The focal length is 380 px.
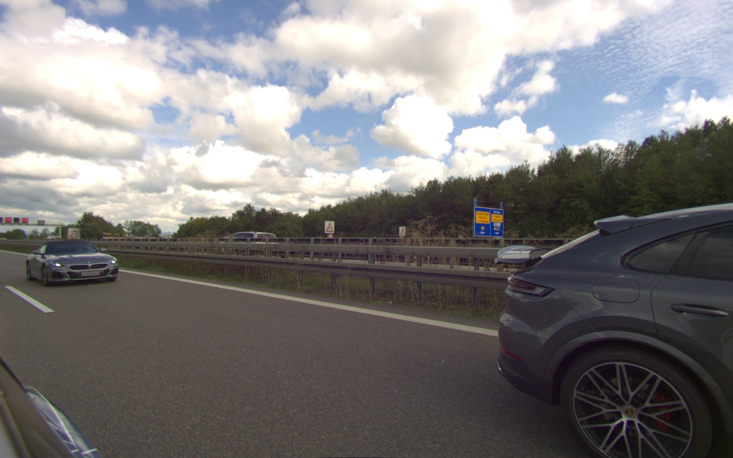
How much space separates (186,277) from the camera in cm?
1327

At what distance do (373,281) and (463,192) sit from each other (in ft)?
221

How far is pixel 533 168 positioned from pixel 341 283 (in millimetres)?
68551

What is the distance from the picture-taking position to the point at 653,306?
2.20 m

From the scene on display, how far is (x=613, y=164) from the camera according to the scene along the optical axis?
5526 centimetres

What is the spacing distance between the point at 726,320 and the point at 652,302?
32 cm

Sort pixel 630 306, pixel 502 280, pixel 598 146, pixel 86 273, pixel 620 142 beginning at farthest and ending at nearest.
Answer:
pixel 598 146, pixel 620 142, pixel 86 273, pixel 502 280, pixel 630 306

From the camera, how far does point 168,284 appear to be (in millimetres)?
11495

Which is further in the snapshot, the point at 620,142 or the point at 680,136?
the point at 620,142

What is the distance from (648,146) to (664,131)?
5.24 meters

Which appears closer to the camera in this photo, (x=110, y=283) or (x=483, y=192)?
(x=110, y=283)

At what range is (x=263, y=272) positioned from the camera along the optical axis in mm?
12869

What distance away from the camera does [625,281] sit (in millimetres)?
2199

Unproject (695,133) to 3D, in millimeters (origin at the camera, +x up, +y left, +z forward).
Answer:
(13394, -48863, 55648)

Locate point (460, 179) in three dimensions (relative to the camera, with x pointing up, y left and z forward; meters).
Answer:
(9.66, -20.55, 78.24)

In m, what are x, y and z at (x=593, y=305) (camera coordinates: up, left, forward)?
(-0.48, -1.48, 2.42)

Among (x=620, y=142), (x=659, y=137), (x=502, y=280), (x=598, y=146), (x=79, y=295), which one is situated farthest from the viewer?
(x=598, y=146)

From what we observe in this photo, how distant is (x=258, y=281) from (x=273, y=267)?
1251 mm

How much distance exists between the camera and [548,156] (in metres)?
71.8

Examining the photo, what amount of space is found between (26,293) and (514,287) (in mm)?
12245

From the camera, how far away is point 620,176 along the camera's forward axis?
54.1m

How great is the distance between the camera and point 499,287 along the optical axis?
2714 millimetres

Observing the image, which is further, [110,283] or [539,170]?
[539,170]
